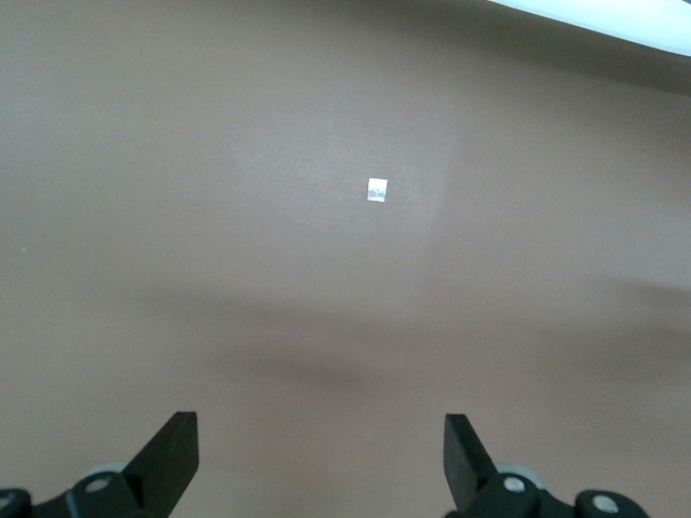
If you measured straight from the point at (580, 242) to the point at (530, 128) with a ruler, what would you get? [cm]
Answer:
roughly 17.5 cm
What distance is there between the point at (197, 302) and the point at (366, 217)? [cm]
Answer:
roughly 25.7 cm
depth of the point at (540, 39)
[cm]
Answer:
roughly 56.1 cm
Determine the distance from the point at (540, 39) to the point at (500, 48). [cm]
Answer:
roughly 5.7 cm
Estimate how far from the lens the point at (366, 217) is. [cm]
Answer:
roughly 57.0 cm
